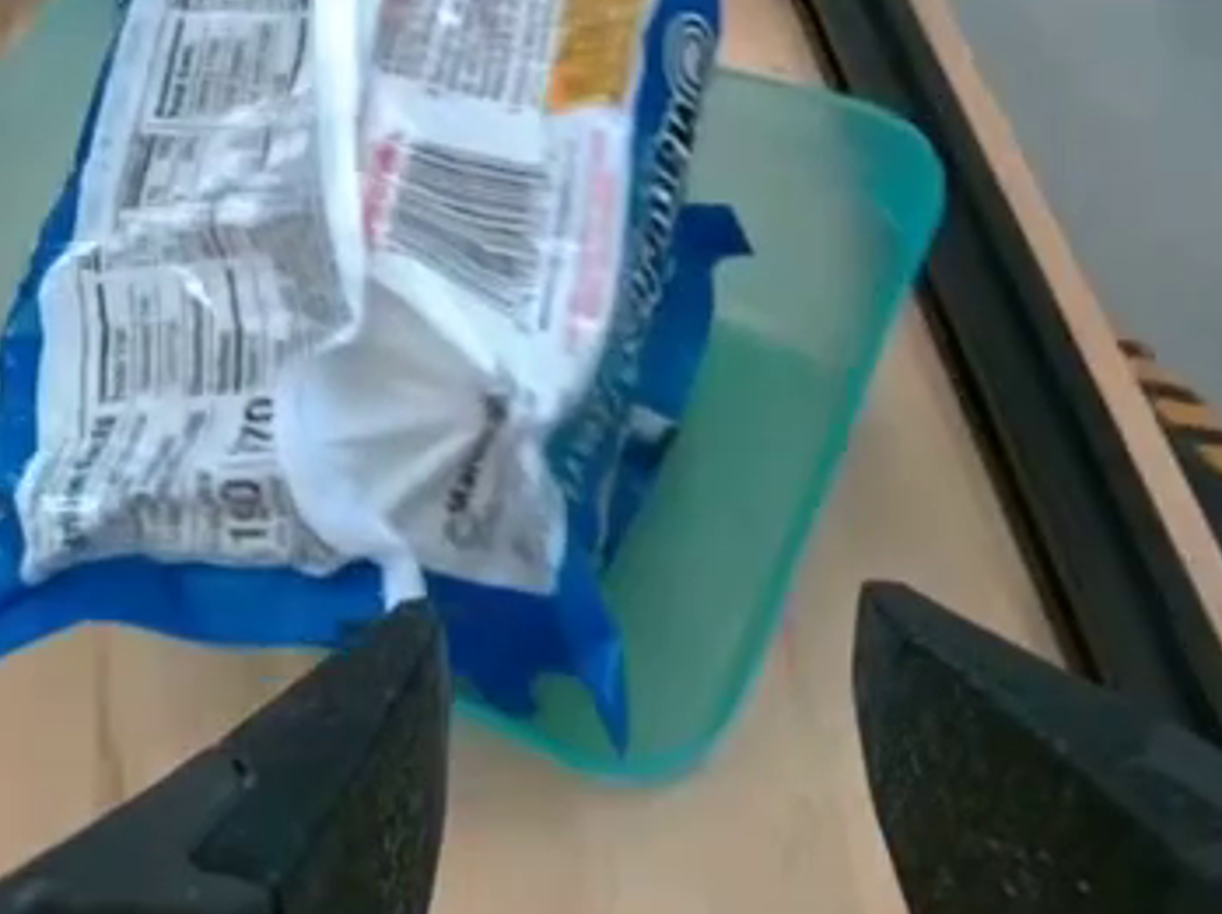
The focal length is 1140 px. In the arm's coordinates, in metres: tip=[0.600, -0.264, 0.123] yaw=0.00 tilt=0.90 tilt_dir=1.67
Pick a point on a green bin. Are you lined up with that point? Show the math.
Green bin: pixel (824, 292)
Spot straight below the gripper: (676, 892)
Offset right in the image ~ 0.040 m
Offset up in the image ~ 0.126 m
Image right, in the arm's axes = (cos(yaw), sin(yaw)) = (cos(0.00), sin(0.00)) = (1.000, 0.000)
Image up, in the arm's axes = (-sin(yaw), cos(yaw)) = (0.000, 1.000)
Move = offset right * image right + offset up * image up = 0.040 * (1.000, 0.000) + 0.126 * (0.000, 1.000) = (0.040, 0.126) m
Target = tip + move = (0.600, -0.264) + (0.040, 0.126) = (0.640, -0.138) m
Length of the move = sqrt(0.040**2 + 0.126**2) = 0.132 m
Lined up (within 0.02 m)? 0.132 >= 0.02, so no
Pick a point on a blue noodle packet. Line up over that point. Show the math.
Blue noodle packet: pixel (351, 253)
Spot straight below the gripper: (676, 892)
Offset right in the image ~ -0.041 m
Offset up in the image ~ 0.069 m
Image right, in the arm's axes = (cos(yaw), sin(yaw)) = (cos(0.00), sin(0.00)) = (1.000, 0.000)
Image up, in the arm's axes = (-sin(yaw), cos(yaw)) = (0.000, 1.000)
Move = offset right * image right + offset up * image up = -0.041 * (1.000, 0.000) + 0.069 * (0.000, 1.000) = (-0.041, 0.069) m
Target = tip + move = (0.600, -0.264) + (-0.041, 0.069) = (0.559, -0.195) m
Length of the move = sqrt((-0.041)**2 + 0.069**2) = 0.080 m
Lined up before moving (within 0.02 m)? 0.080 >= 0.02, so no
